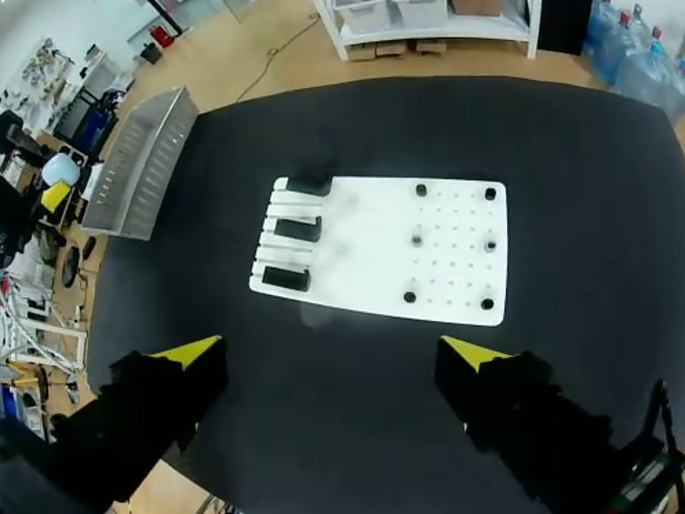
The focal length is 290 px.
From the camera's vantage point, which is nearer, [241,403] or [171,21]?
[241,403]

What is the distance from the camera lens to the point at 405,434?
261mm

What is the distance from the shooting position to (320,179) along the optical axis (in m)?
0.335

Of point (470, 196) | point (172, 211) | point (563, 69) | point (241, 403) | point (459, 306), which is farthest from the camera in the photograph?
point (563, 69)

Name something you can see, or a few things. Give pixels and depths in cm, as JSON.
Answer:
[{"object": "board", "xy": [386, 269], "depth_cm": 30.9}, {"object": "stands", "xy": [297, 229], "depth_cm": 33.2}, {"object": "box", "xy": [138, 160], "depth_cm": 58.4}]

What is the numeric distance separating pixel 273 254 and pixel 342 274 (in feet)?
0.314

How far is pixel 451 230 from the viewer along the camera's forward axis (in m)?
0.297

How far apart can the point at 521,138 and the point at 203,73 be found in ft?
8.983

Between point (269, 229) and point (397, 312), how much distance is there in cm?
19.3

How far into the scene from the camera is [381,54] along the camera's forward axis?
4.542 ft

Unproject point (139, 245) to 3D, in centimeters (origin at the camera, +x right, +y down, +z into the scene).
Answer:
(-39.3, -1.6, 46.8)

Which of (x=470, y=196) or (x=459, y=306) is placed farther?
(x=470, y=196)

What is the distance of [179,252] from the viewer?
424 millimetres

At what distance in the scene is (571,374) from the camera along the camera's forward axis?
0.218m

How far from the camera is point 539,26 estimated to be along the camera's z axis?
0.932 metres

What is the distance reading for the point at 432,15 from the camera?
1.064m

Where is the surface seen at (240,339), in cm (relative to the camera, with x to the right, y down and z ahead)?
(-13.0, 10.7, 34.9)

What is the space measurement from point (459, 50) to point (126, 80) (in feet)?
13.645
